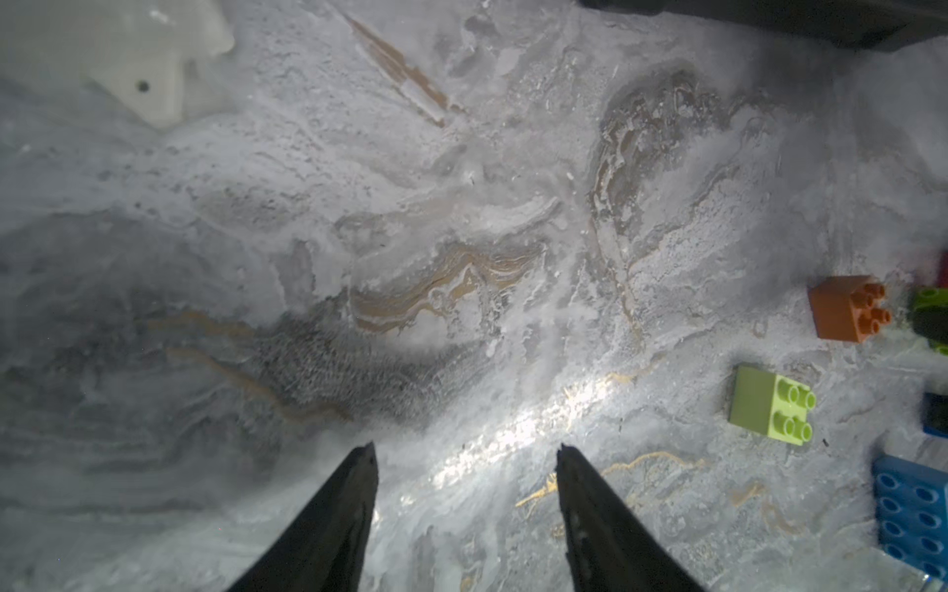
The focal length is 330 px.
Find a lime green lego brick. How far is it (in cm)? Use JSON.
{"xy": [771, 403], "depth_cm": 17.6}
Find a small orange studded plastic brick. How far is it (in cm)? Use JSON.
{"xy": [850, 317], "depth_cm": 20.3}
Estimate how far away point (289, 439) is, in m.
0.116
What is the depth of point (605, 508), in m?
0.071
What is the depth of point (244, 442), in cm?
11.2
